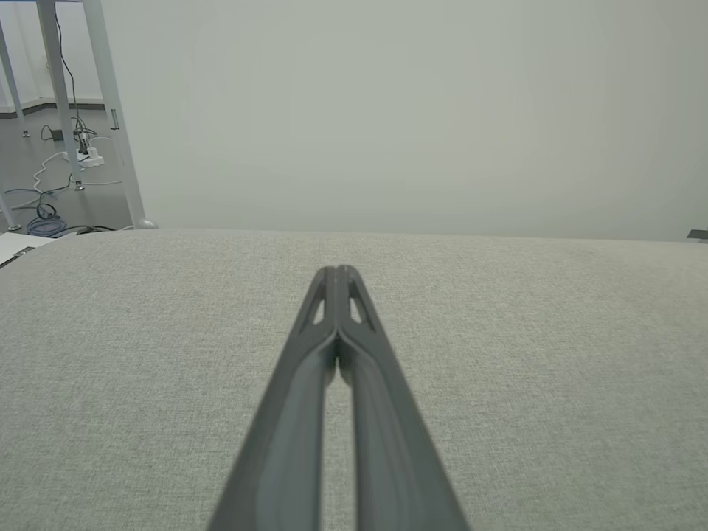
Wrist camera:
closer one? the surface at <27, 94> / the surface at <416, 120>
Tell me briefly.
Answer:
The surface at <416, 120>, it seems.
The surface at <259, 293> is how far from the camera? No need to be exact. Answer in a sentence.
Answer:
The surface at <259, 293> sits about 33 centimetres away.
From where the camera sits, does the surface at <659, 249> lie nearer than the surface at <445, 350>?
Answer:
No
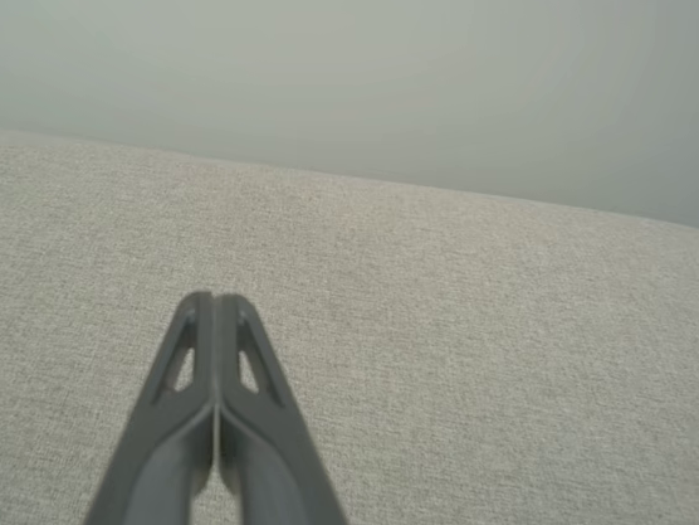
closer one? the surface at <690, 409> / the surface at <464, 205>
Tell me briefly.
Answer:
The surface at <690, 409>, it seems.
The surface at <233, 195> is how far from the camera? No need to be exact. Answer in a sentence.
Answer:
The surface at <233, 195> sits about 40 centimetres away.
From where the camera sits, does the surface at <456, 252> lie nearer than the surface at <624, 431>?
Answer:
No
